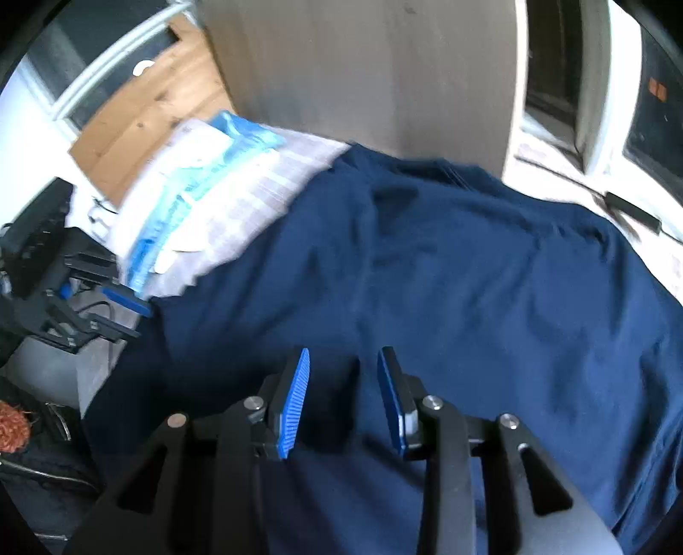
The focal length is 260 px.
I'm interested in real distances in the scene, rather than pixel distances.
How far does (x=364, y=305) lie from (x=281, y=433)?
119mm

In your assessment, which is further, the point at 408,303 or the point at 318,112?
the point at 318,112

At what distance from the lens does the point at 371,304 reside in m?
0.175

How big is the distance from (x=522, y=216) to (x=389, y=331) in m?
0.139

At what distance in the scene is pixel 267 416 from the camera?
0.070 metres

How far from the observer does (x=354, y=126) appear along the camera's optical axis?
0.298 m

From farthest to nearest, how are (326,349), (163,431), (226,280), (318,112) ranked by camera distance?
1. (318,112)
2. (226,280)
3. (326,349)
4. (163,431)

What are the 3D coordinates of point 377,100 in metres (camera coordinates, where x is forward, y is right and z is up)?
(0.241, 0.040, 0.208)

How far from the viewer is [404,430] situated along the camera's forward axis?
0.066m

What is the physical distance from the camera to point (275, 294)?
199mm

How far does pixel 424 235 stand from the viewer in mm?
189

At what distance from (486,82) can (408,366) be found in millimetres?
227

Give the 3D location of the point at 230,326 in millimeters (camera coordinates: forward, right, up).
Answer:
(199, -90, -34)

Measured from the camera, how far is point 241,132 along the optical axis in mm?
338

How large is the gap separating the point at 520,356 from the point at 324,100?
0.368 metres

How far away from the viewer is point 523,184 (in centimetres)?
20.5

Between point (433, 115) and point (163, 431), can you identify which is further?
point (433, 115)

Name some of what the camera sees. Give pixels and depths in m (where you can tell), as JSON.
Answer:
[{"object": "wooden board", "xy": [141, 106]}, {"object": "beige panel", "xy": [363, 68], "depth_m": 0.218}]
